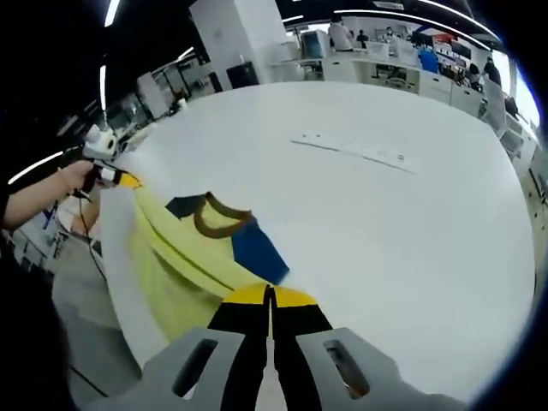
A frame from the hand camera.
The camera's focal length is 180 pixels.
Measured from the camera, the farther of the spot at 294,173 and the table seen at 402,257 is the spot at 294,173.
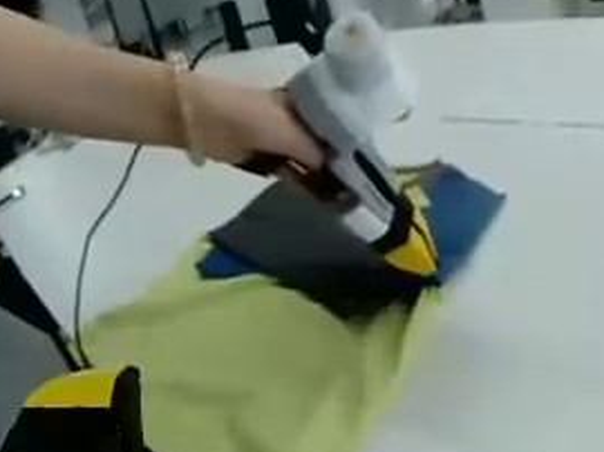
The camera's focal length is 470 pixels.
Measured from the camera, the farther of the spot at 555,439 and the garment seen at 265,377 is the garment seen at 265,377.
